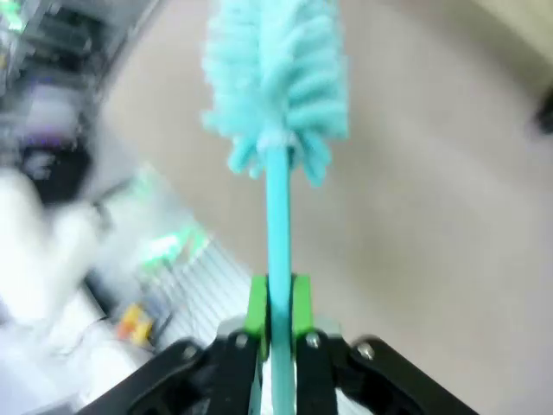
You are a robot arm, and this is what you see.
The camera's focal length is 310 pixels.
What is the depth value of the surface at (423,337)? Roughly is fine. Roughly 36 centimeters
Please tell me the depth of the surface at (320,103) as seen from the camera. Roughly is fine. Roughly 13 centimeters
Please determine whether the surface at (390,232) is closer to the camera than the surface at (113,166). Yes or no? Yes
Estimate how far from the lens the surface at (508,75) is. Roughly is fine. Roughly 28 centimeters
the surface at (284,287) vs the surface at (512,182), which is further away The surface at (512,182)
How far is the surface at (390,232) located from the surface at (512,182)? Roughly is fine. Roughly 17 centimeters
